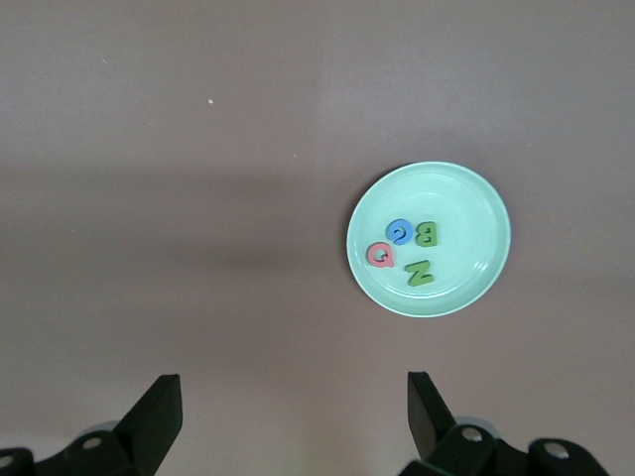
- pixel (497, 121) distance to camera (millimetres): 451
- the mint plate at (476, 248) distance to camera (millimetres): 486
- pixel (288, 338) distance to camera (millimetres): 538
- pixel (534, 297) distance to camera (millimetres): 504
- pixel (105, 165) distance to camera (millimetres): 486
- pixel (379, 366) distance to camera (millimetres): 542
